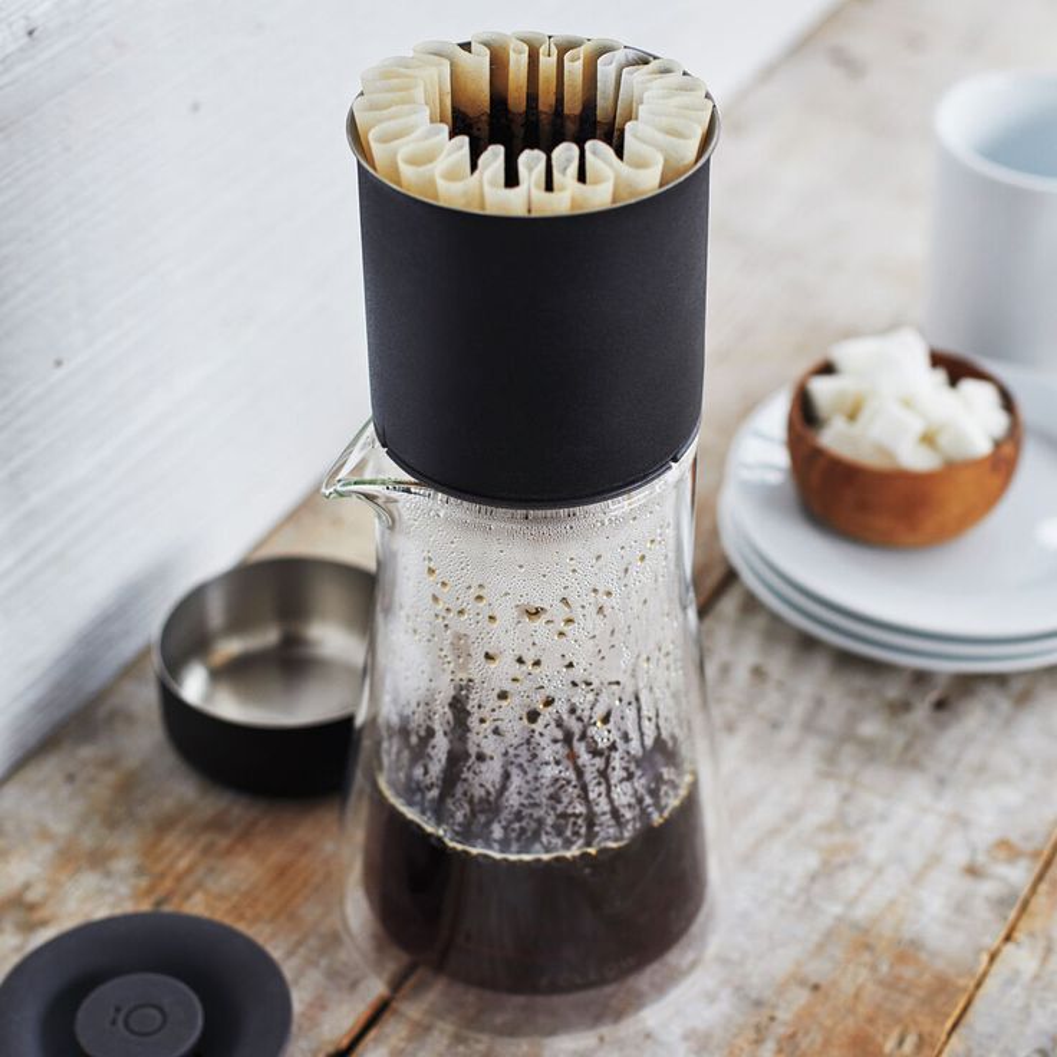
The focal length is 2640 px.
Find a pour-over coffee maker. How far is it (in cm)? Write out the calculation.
Position in the image: (533, 605)
Opposite edges: (526, 1028), (533, 217)
Size in pixels = √((533 - 526)² + (1028 - 217)²) = 811 px
Real size ≈ 22.4 cm
Depth = focal length · real size / size in pixels = 2640 · 22.4 / 811 = 72.9 cm
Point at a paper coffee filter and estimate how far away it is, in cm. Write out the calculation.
Position in the image: (530, 124)
Opposite edges: (355, 121), (708, 124)
Size in pixels = √((708 - 355)² + (124 - 121)²) = 353 px
Real size ≈ 8.9 cm
Depth = focal length · real size / size in pixels = 2640 · 8.9 / 353 = 66.6 cm
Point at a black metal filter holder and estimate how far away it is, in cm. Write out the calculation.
Position in the image: (534, 339)
Opposite edges: (368, 345), (704, 333)
Size in pixels = √((704 - 368)² + (345 - 333)²) = 336 px
Real size ≈ 8.4 cm
Depth = focal length · real size / size in pixels = 2640 · 8.4 / 336 = 66.0 cm
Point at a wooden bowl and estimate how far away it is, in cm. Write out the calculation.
Position in the image: (898, 489)
Opposite edges: (794, 477), (1010, 477)
Size in pixels = 1010 - 794 = 216 px
Real size ≈ 7.4 cm
Depth = focal length · real size / size in pixels = 2640 · 7.4 / 216 = 90.4 cm
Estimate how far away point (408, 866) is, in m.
0.768
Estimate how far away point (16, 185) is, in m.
0.777
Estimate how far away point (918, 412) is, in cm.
90.7
